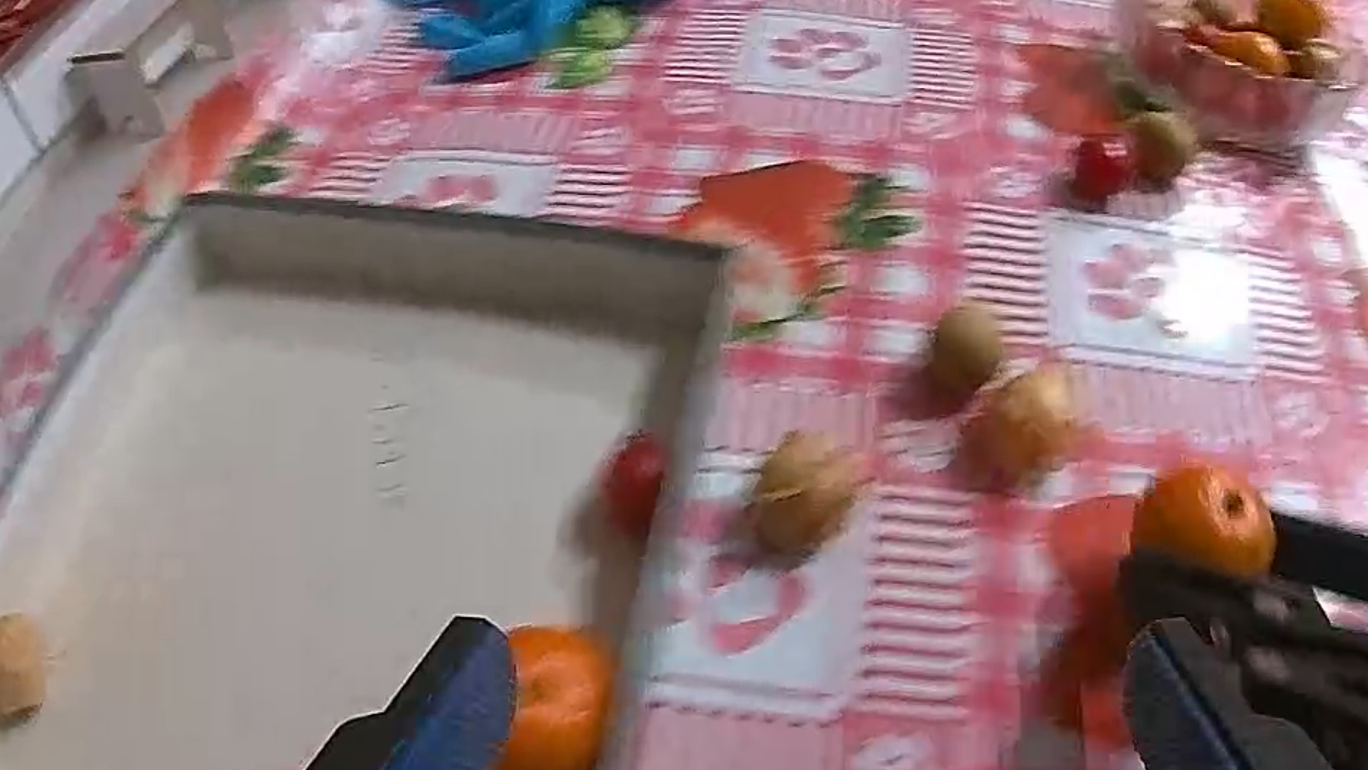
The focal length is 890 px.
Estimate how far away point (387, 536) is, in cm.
22.2
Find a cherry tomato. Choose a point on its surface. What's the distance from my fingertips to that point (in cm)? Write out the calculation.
Where the fingertips would meet: at (816, 620), depth ≈ 13.1 cm
Cherry tomato: at (636, 471), depth ≈ 21.9 cm
Forward = object depth − fingertip depth = 21.9 − 13.1 = 8.8 cm
Right of the fingertips ≈ -4.5 cm
Down from the fingertips ≈ -1.4 cm
Total distance = √(forward² + right² + down²) = √(8.8² + (-4.5)² + (-1.4)²) = 10.0 cm
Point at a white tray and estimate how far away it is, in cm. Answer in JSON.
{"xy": [331, 432], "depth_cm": 24.0}
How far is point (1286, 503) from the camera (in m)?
0.245
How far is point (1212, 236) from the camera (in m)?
0.316
